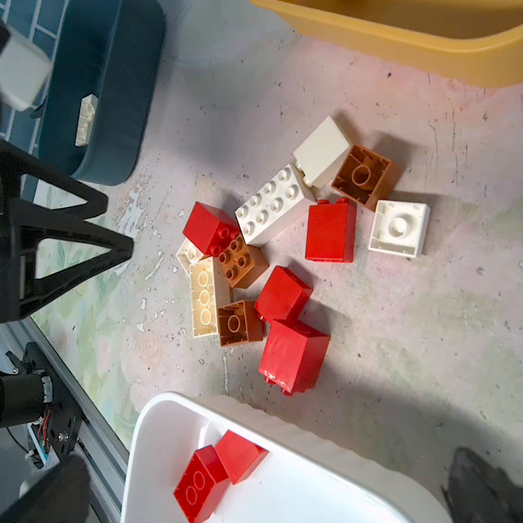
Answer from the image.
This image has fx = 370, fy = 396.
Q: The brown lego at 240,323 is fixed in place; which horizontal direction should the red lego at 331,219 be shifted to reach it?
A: left
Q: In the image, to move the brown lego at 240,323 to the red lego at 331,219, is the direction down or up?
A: up
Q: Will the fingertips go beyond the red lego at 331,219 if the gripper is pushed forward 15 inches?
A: yes
